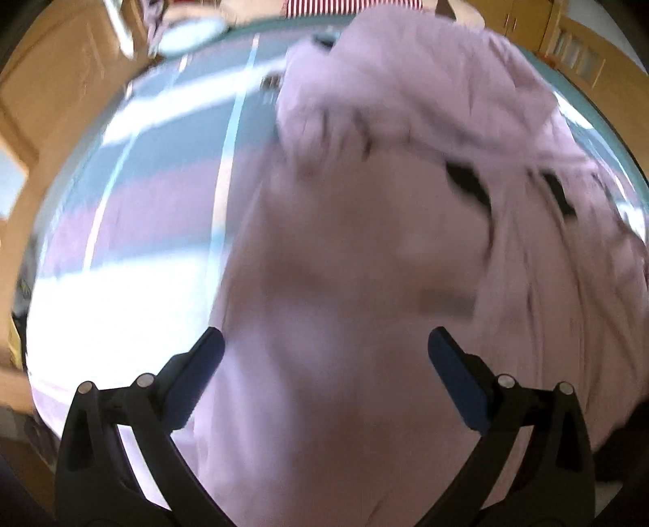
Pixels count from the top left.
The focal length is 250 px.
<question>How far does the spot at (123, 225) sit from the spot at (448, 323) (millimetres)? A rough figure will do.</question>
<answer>Approx. 352 mm</answer>
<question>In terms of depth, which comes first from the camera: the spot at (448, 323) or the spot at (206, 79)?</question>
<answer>The spot at (448, 323)</answer>
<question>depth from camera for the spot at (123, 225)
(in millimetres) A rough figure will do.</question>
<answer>Approx. 231 mm</answer>
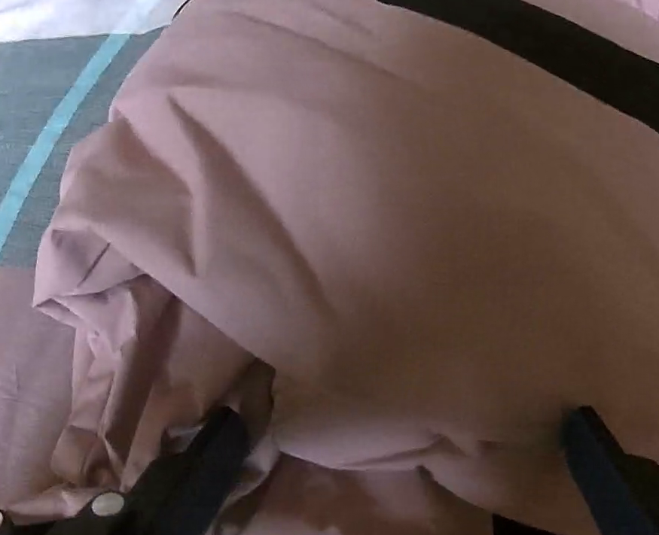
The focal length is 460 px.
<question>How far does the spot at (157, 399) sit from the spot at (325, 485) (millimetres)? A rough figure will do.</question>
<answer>Approx. 54 mm</answer>
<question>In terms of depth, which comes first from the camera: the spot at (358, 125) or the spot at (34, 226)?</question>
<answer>The spot at (358, 125)</answer>
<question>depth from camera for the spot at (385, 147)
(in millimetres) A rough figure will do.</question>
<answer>Approx. 103 mm</answer>
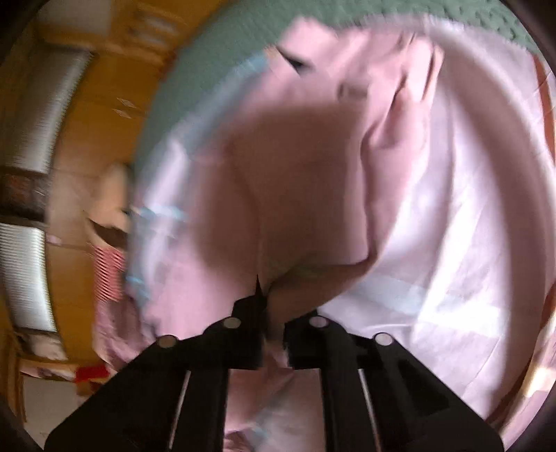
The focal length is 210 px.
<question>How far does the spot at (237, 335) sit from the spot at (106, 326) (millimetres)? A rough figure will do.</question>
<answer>Approx. 734 mm</answer>
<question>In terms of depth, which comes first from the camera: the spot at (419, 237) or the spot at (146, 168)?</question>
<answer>The spot at (419, 237)</answer>
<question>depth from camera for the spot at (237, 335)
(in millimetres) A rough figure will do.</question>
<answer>Approx. 74 mm</answer>
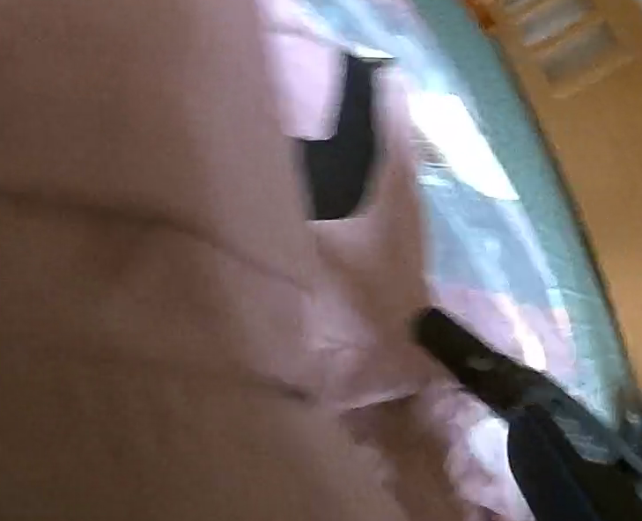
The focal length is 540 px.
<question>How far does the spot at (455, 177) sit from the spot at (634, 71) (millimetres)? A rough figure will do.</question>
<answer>Approx. 1009 mm</answer>
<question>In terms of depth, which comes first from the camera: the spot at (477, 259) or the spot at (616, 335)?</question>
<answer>The spot at (477, 259)</answer>
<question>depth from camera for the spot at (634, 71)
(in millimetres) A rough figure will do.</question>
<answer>Approx. 1202 mm</answer>
